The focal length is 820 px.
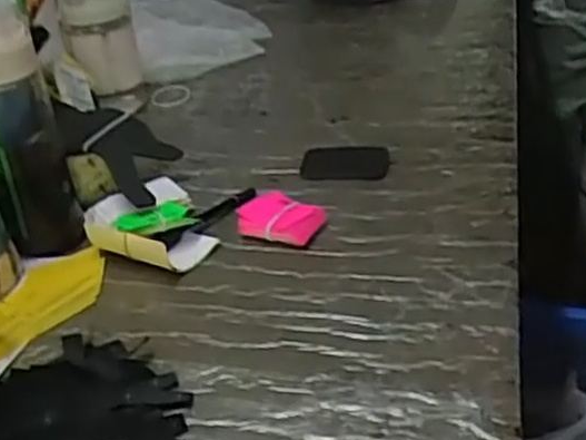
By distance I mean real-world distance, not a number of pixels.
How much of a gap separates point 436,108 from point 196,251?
381 millimetres

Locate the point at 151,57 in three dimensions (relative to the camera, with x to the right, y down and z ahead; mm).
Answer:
(-188, -216, 1082)

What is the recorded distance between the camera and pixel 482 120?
0.89m

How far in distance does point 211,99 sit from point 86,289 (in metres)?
0.40

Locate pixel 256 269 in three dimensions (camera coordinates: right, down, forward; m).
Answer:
(-0.031, 0.041, 0.686)

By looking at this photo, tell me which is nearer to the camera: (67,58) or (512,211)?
(512,211)

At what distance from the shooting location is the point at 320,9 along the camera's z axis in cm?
125.1

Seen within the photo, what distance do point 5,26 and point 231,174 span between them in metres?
0.28

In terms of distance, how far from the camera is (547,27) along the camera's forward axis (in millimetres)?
1450

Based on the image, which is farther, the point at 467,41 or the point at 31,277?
the point at 467,41

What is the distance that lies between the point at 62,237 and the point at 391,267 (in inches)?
11.66

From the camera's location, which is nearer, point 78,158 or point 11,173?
point 11,173

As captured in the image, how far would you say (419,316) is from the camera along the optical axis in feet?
2.02

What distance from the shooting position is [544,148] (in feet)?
5.16

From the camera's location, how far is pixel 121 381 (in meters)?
0.57

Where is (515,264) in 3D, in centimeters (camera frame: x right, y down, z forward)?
(17.7, 3.5, 65.2)

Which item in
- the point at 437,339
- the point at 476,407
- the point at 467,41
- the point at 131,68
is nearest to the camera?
the point at 476,407

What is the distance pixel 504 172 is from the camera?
0.79 meters

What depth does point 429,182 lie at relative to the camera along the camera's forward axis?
790 millimetres

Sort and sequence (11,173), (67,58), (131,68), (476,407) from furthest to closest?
(131,68) → (67,58) → (11,173) → (476,407)

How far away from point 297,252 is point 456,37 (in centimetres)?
55.0

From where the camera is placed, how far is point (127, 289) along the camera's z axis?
0.68 m

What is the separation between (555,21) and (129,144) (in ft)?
3.14
